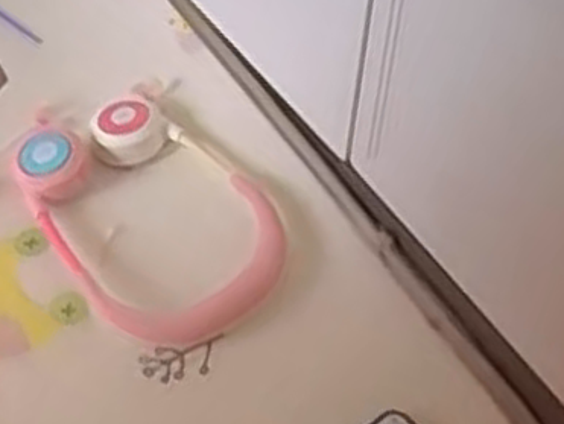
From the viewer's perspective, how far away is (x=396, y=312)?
0.827 meters

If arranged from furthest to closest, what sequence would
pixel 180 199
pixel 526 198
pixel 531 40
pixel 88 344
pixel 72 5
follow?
pixel 72 5 → pixel 180 199 → pixel 88 344 → pixel 526 198 → pixel 531 40

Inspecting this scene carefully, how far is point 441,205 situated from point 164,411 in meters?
0.258

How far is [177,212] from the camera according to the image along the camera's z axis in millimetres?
913

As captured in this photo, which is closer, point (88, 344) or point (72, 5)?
point (88, 344)

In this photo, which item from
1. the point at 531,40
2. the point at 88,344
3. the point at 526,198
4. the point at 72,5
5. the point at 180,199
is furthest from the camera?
the point at 72,5

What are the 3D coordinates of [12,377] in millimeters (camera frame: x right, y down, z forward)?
(-198, 121, 817)

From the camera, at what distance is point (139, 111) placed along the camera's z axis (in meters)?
0.949

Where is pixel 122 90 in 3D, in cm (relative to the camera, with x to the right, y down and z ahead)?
(-14.2, -10.8, 96.6)

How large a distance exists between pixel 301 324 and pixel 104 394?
154mm

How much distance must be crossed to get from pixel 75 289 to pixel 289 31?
0.273 m

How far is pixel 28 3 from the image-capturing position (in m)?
1.078

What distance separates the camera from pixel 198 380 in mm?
817

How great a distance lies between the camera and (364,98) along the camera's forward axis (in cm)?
85.4

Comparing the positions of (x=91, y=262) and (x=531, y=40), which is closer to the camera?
(x=531, y=40)

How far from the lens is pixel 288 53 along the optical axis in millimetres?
909

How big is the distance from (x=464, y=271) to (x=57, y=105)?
1.293ft

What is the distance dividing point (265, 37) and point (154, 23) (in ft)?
0.458

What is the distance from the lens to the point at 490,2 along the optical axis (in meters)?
0.662

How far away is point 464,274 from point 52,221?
0.337 metres

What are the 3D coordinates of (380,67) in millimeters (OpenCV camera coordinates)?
(75, -109, 823)

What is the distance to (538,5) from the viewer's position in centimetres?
61.4
